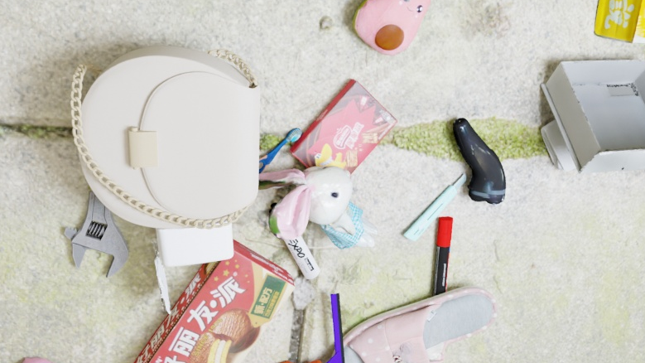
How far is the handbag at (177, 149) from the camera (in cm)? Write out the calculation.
Opposite edges: (72, 135), (259, 135)
True size across the view ~ 22.4 cm
Size in pixels = 259 - 72 = 187 px
Focal length ~ 760 px
Depth = focal length * true size / size in pixels = 760 * 22.4 / 187 = 91.0 cm
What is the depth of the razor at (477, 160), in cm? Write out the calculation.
Opposite edges: (467, 120), (488, 203)
True size across the view ~ 12.4 cm
Size in pixels = sqrt((488 - 467)**2 + (203 - 120)**2) = 86 px
Depth = focal length * true size / size in pixels = 760 * 12.4 / 86 = 109.6 cm
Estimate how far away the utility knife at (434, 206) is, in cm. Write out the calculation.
Opposite edges: (466, 176), (407, 239)
True size across the view ~ 12.8 cm
Size in pixels = sqrt((466 - 407)**2 + (239 - 176)**2) = 86 px
Depth = focal length * true size / size in pixels = 760 * 12.8 / 86 = 113.1 cm
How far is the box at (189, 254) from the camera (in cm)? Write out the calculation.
Opposite edges: (170, 228), (170, 313)
True size across the view ~ 11.1 cm
Size in pixels = 313 - 228 = 85 px
Depth = focal length * true size / size in pixels = 760 * 11.1 / 85 = 99.2 cm
